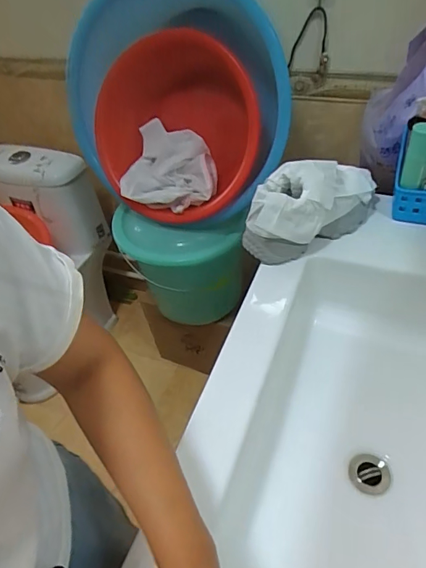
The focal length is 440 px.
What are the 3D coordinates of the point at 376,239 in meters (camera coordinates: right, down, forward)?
(0.296, -0.080, 0.793)

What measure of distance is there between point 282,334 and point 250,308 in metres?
0.077

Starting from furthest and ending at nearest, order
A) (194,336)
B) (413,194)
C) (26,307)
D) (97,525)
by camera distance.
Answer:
(194,336) > (413,194) > (97,525) > (26,307)

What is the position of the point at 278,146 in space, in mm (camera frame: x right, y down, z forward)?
(152, -320, 1018)

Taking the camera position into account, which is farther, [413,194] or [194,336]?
[194,336]

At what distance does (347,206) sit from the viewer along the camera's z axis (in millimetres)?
771

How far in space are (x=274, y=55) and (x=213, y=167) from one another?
29.4 centimetres

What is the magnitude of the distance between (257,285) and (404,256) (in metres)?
0.264

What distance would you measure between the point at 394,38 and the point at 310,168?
29.7cm

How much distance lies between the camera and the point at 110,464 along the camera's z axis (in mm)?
391

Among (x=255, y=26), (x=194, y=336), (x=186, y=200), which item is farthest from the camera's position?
(x=194, y=336)

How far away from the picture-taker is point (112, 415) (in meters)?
0.396

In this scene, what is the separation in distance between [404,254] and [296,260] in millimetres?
192

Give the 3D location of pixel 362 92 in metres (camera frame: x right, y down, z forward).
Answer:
(0.298, -0.383, 0.878)

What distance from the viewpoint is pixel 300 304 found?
81.0 cm

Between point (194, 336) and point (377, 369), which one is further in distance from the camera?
point (194, 336)

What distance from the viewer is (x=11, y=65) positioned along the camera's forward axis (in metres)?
1.005

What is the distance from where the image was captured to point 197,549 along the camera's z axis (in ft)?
1.165

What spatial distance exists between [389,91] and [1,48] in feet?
2.393

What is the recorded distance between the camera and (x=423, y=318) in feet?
2.511

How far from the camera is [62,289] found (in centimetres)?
35.0

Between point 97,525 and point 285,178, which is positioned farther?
point 285,178

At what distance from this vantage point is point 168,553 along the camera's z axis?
342 mm
